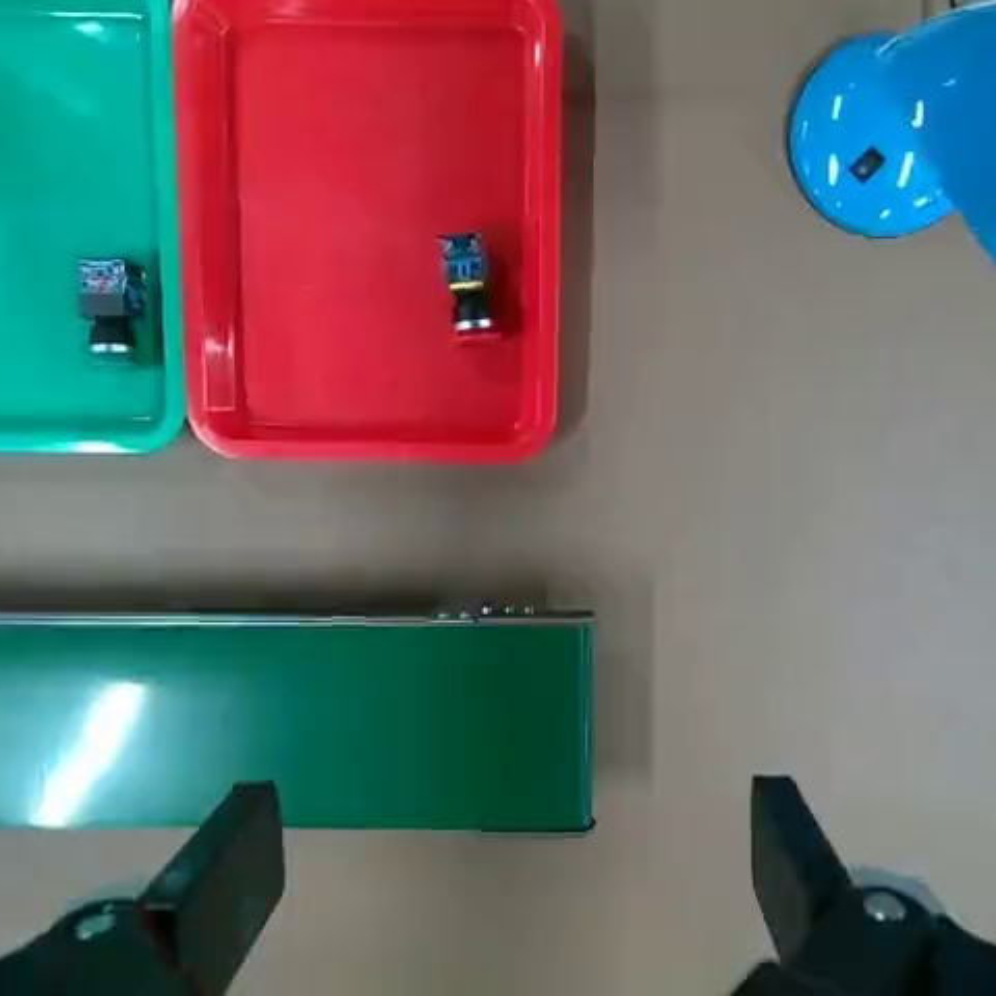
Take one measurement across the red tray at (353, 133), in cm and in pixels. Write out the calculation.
Physical span ≈ 26.0 cm
Edges: (183, 231), (557, 231)
Apparent span = 557 - 183 = 374 px
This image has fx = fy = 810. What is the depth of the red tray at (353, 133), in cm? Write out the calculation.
Distance = focal length × physical span / apparent span = 810 × 26.0 / 374 = 56.3 cm
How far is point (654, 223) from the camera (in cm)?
58.5
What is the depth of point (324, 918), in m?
0.652
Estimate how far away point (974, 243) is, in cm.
58.7
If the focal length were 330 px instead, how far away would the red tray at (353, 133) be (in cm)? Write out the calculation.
Distance = focal length × physical span / apparent span = 330 × 26.0 / 374 = 22.9 cm
